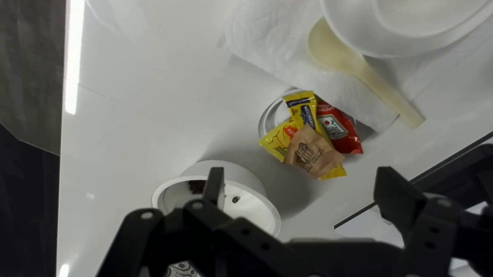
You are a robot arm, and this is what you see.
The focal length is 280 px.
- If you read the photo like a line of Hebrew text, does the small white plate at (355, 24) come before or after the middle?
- Before.
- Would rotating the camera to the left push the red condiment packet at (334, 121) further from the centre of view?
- Yes.
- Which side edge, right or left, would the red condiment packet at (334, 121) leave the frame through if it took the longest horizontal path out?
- Left.
